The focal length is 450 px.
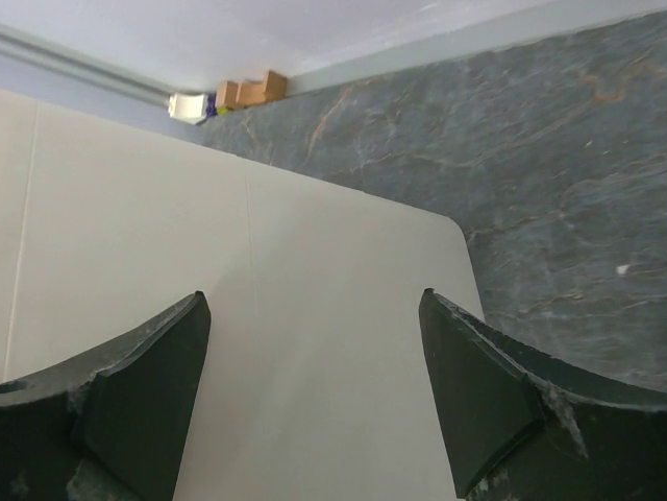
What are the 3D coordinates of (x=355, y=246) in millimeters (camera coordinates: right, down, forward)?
(10, -2, 206)

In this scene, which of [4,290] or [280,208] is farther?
[280,208]

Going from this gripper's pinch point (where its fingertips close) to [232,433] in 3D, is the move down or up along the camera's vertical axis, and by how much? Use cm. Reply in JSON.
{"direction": "down", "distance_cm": 3.9}

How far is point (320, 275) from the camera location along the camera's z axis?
185 millimetres

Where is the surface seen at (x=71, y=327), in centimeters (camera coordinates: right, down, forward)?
(-7.2, 2.1, 12.1)

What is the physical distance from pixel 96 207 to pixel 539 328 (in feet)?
0.712

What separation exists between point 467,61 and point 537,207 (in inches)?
4.61

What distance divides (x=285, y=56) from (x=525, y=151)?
11.14 inches

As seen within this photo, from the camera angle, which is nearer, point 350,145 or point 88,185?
point 88,185

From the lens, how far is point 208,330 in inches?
5.68

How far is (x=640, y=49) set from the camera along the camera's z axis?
22.4 cm

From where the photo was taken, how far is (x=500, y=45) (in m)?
0.285

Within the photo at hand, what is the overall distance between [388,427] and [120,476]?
11.8cm

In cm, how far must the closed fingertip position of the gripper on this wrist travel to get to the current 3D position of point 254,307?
2.4

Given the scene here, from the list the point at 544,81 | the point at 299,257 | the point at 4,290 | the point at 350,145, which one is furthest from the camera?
the point at 350,145

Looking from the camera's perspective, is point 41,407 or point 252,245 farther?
point 252,245

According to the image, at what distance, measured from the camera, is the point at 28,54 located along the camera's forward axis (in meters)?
0.546

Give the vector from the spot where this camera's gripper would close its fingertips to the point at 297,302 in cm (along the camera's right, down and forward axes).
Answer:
(-0.7, 0.3, 2.3)

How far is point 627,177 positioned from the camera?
21.9 centimetres

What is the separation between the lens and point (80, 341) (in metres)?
0.121

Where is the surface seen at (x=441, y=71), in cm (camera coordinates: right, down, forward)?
(7.6, -12.6, 32.0)

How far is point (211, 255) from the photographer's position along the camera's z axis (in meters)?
0.156

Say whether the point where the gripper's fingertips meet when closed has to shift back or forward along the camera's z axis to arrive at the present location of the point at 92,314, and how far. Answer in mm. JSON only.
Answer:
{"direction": "back", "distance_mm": 24}

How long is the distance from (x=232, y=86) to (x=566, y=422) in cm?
58.6

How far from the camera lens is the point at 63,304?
0.401ft

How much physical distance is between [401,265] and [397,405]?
6.9 cm

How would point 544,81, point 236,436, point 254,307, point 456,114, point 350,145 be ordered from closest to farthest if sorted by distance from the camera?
1. point 236,436
2. point 254,307
3. point 544,81
4. point 456,114
5. point 350,145
